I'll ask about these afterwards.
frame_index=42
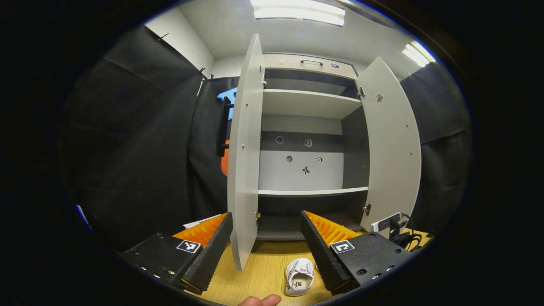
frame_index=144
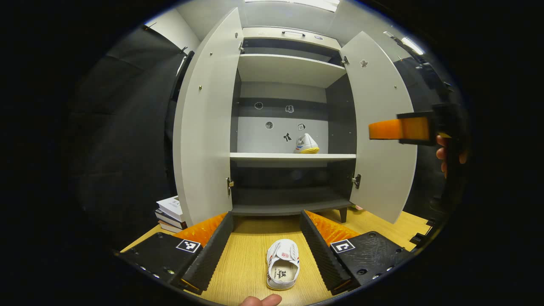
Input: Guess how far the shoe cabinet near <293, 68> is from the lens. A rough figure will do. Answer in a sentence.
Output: From the viewpoint of this photo, the shoe cabinet near <293, 68> is 484 millimetres away.
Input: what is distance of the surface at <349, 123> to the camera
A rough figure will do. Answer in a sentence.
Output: The distance between the lens and the surface at <349, 123> is 478 millimetres.
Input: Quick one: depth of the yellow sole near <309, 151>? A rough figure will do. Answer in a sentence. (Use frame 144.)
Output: The camera depth at the yellow sole near <309, 151> is 425 millimetres.
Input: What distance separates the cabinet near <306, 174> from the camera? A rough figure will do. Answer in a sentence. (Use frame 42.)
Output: From where the picture was taken, the cabinet near <306, 174> is about 721 millimetres away.
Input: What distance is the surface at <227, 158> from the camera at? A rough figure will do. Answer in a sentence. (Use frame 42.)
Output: From the lens, the surface at <227, 158> is about 871 millimetres away.
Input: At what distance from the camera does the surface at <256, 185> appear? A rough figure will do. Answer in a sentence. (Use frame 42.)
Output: The surface at <256, 185> lies at roughly 413 millimetres from the camera.
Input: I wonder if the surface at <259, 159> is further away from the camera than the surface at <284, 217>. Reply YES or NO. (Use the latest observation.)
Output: NO
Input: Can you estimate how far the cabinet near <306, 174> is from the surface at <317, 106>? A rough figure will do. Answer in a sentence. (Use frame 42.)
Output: distance from the surface at <317, 106> to the cabinet near <306, 174> is roughly 414 millimetres
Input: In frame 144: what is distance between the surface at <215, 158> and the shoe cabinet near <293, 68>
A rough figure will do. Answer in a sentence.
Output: The segment joining the surface at <215, 158> and the shoe cabinet near <293, 68> has a length of 540 millimetres.
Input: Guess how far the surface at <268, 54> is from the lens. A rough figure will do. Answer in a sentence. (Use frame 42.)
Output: The surface at <268, 54> appears at a camera distance of 533 millimetres.
